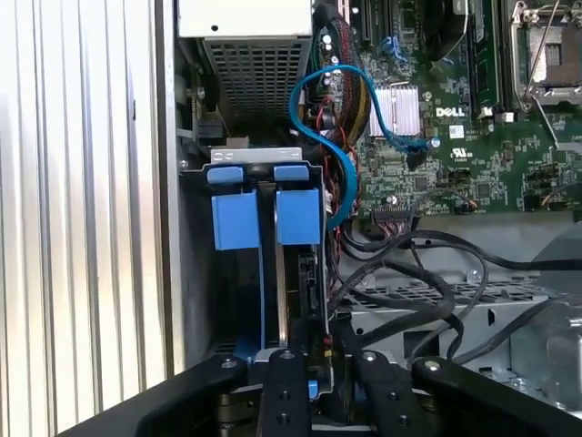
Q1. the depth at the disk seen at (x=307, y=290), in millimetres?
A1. 178 mm.

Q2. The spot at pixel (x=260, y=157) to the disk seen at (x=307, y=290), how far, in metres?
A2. 0.069 m.

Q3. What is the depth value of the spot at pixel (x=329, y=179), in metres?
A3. 0.240 m.

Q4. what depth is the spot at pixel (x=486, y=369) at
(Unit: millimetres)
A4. 235 mm.

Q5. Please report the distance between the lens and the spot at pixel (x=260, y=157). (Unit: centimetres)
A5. 17.3 cm.

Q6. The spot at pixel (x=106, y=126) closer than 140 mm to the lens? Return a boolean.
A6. False

